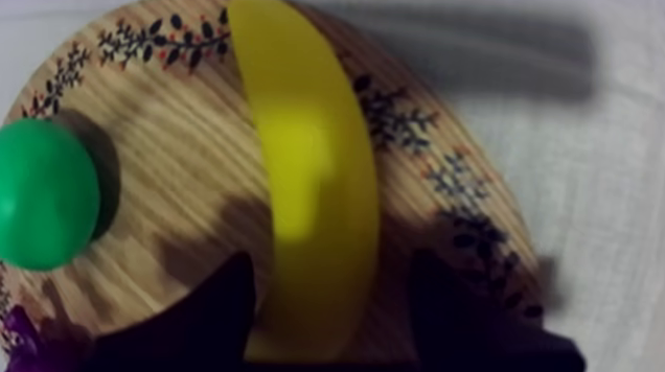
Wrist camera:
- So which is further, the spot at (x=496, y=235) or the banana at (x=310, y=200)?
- The spot at (x=496, y=235).
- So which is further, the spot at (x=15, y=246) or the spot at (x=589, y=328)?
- The spot at (x=589, y=328).
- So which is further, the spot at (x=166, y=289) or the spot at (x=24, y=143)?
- The spot at (x=166, y=289).
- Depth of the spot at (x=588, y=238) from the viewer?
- Approximately 13.8 cm.
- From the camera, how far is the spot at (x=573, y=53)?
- Approximately 13.3 cm.
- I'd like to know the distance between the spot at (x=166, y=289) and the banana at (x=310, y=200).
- Approximately 9.9 cm.
